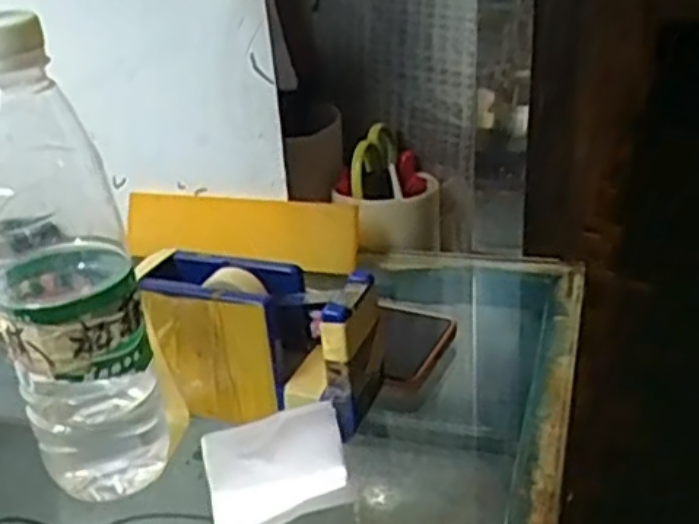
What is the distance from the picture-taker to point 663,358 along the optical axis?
143.3cm

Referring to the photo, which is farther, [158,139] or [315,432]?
[158,139]

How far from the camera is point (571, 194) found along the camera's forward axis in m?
1.220

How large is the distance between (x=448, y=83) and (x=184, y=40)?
206 millimetres

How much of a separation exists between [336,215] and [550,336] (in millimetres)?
180

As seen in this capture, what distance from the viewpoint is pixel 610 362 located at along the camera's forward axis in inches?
55.64

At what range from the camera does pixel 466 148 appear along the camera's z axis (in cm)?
66.9

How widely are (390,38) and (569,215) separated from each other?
0.678m

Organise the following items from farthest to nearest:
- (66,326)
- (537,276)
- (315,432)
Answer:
(537,276) > (315,432) > (66,326)

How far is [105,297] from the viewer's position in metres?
0.362

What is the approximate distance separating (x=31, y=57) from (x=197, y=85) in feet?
0.868

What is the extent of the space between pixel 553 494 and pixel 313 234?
279 mm

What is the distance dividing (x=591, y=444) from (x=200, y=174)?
116.6 cm

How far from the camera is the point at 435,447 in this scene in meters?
0.683

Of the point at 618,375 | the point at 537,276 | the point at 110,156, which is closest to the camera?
the point at 537,276

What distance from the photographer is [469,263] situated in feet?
1.996

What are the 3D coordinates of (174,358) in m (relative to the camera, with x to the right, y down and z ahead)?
(-0.095, 0.052, 0.442)

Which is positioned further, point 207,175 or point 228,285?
point 207,175

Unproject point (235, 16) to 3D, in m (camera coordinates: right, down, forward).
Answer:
(-0.077, -0.164, 0.563)

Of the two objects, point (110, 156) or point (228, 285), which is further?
point (110, 156)

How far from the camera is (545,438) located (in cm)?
42.6

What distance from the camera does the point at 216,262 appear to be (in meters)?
0.452

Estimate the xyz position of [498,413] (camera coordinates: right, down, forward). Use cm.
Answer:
(12.0, 12.3, 67.2)
